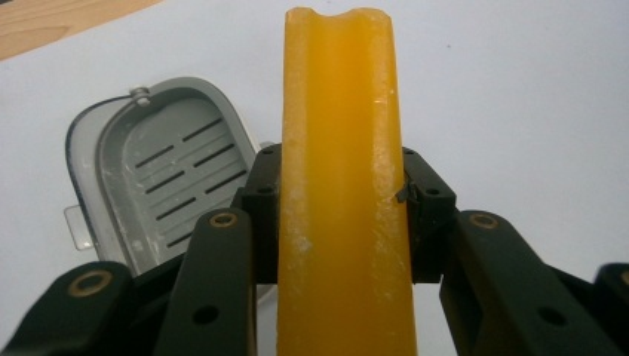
Work out how much farther the grey slotted dish @ (159, 169) lies from the camera than the yellow-orange bar @ (341, 97) does. Answer in cm. Return JSON.
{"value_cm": 9.0}
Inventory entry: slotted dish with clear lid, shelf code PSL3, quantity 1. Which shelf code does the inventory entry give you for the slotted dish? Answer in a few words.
Shelf code PSL3
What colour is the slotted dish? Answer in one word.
Grey
Is it the case that point (137, 37) is closer to the camera than point (395, 120)? Return JSON.
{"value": false}
Depth of point (408, 208) from the viewer? Answer in cm. Return JSON.
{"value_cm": 8.3}
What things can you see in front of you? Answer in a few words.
A bar, a slotted dish, white surface
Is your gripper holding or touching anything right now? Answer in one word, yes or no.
Yes
quick q: point (496, 208) under 16 centimeters from the cam? Return JSON.
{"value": false}
